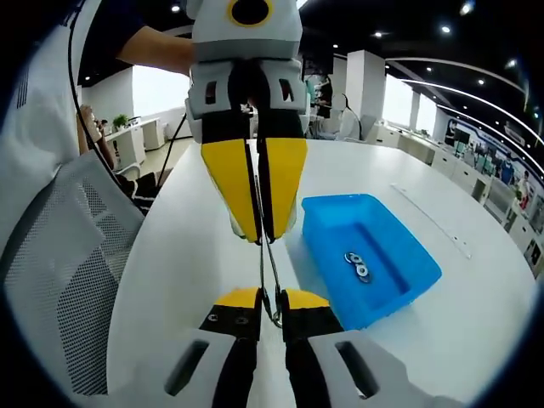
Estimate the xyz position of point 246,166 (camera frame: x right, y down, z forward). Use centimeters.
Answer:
(-1.2, -1.8, 7.8)

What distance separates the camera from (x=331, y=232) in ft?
0.831

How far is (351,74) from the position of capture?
3.081 metres

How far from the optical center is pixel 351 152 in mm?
648

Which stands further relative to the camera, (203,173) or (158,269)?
(203,173)

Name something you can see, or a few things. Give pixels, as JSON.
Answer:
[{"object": "mesh chair", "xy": [69, 281]}]

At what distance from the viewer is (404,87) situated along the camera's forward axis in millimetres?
3371

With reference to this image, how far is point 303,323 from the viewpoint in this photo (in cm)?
6.8

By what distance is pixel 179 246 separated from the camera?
21.8cm

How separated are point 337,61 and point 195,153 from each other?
4.821 m

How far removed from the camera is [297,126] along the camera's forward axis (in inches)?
3.45

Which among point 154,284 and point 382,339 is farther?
point 154,284

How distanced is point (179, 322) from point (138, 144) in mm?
3543

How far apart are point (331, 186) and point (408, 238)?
0.225m

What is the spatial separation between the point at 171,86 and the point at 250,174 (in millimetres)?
4731

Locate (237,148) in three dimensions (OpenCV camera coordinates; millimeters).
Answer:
(-17, -28, 79)

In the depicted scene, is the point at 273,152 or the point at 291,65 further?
the point at 291,65

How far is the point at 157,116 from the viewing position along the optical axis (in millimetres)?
3274
